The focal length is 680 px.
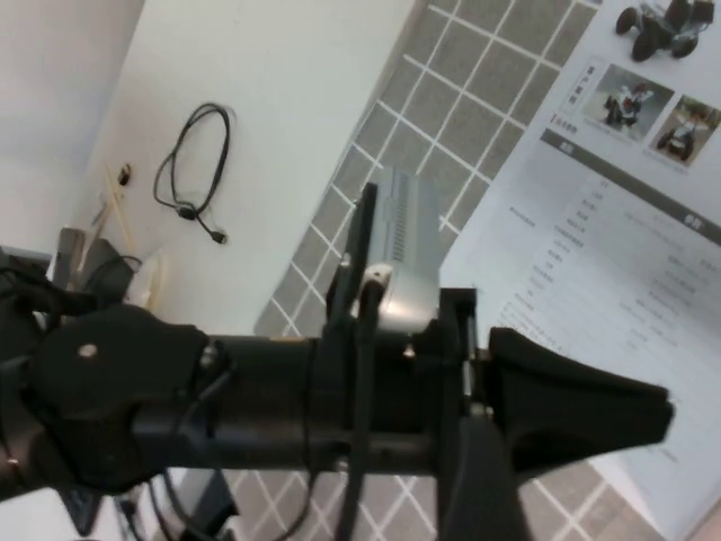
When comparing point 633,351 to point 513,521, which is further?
point 633,351

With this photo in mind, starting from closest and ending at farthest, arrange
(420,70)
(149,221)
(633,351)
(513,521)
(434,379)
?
(513,521) < (434,379) < (633,351) < (420,70) < (149,221)

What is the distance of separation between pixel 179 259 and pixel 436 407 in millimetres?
525

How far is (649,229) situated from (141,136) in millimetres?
680

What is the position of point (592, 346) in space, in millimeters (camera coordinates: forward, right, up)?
(360, 123, -32)

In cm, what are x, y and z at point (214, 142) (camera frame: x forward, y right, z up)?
(71.0, -14.8, 14.8)

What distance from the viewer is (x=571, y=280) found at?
36.8cm

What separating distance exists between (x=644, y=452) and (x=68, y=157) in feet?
3.165

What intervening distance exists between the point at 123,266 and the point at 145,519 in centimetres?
29.9

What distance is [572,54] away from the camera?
0.387 meters

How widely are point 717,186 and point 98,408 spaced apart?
0.289 metres

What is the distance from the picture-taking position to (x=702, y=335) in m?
0.320

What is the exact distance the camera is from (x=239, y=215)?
64.8 cm

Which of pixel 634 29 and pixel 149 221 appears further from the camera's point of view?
pixel 149 221

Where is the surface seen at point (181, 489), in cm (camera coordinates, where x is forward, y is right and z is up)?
(61.3, -15.7, -18.2)

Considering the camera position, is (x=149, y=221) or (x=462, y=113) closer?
(x=462, y=113)

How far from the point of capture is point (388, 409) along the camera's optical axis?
0.844 feet

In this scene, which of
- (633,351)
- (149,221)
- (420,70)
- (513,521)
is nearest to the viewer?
(513,521)

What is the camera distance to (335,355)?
0.262 metres

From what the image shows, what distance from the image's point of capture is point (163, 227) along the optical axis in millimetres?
774

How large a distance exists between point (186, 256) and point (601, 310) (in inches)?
18.79

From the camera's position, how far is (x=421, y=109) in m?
0.475

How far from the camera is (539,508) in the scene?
0.375 meters
